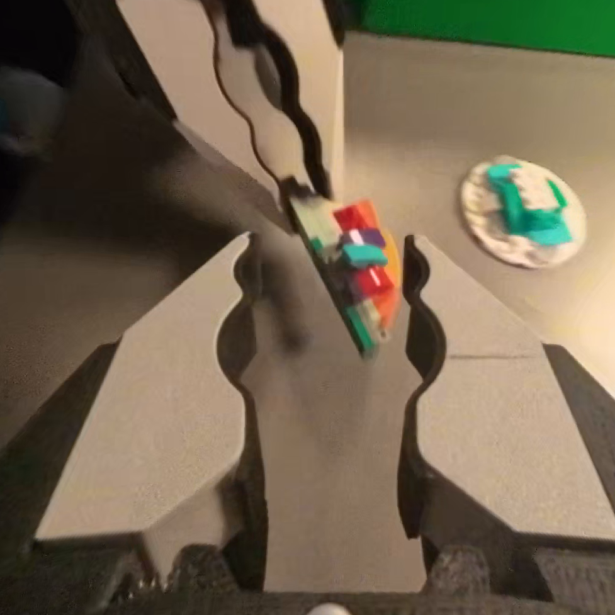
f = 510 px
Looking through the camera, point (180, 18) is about 166 millimeters away.
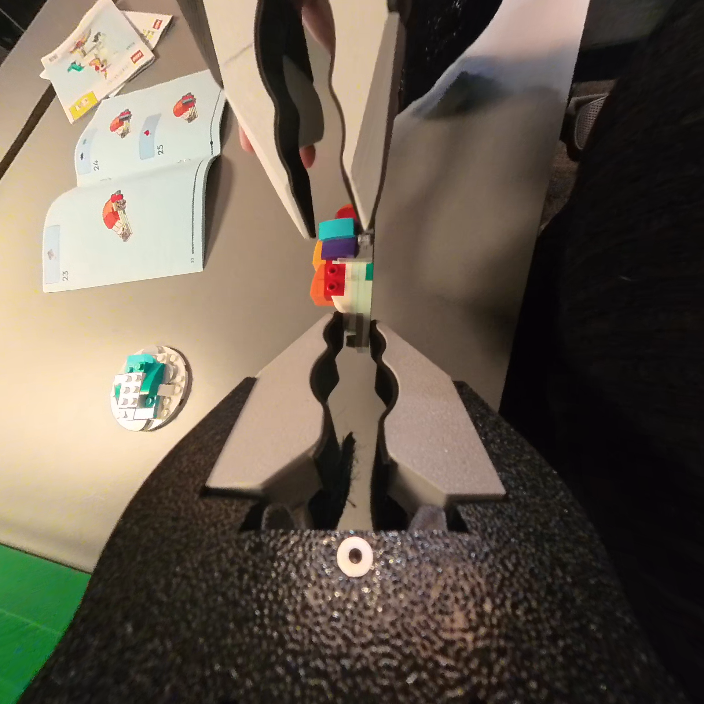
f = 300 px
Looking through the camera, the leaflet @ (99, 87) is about 356 millimeters away.
